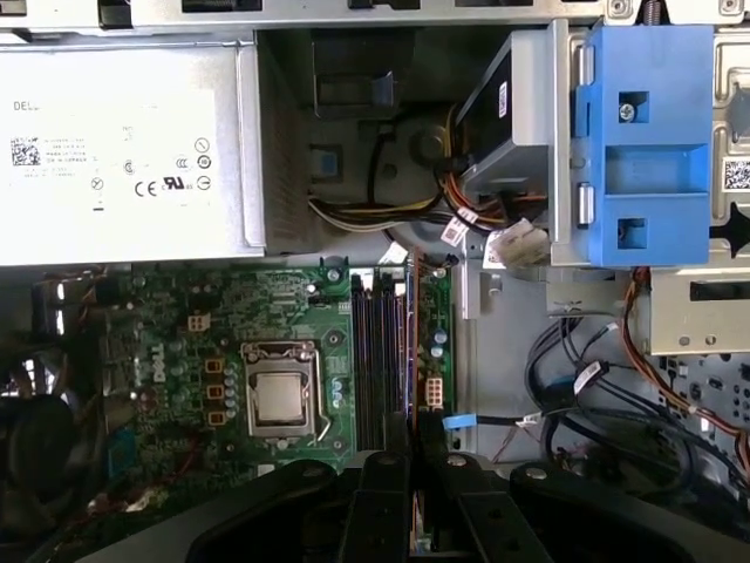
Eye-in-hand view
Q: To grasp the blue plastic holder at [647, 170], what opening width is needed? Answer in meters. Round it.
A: 0.04 meters
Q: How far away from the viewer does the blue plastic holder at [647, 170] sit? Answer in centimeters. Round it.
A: 16 centimeters
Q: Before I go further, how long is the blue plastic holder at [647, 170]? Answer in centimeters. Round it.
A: 8 centimeters
